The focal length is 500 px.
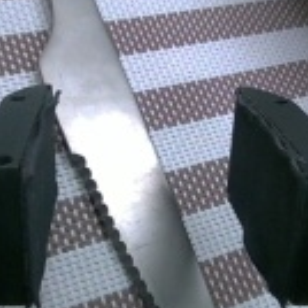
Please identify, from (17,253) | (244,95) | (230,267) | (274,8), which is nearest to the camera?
(17,253)

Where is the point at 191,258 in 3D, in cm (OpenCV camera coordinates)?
(0.8, 2.3, 11.3)

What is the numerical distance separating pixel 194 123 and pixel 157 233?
33mm

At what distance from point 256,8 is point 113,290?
0.317 feet

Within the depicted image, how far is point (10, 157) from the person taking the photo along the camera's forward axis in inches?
2.89

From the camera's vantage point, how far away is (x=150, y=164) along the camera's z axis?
11.9 centimetres

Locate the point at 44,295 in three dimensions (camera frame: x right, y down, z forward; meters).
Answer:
(-0.023, 0.030, 0.104)

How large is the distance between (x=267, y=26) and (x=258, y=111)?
7.0 cm

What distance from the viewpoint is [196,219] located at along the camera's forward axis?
12.1 cm

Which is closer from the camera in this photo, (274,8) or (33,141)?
(33,141)

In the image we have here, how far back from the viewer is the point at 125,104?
4.87 inches

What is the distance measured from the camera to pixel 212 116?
13.4 cm

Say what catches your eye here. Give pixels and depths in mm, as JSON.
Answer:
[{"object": "steel table knife", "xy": [86, 77], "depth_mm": 124}]

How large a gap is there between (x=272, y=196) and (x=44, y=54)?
6.9cm

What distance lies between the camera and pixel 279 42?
15.2 centimetres

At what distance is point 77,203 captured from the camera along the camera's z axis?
4.46 inches

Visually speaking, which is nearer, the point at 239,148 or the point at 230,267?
the point at 239,148

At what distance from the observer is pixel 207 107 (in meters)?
0.135
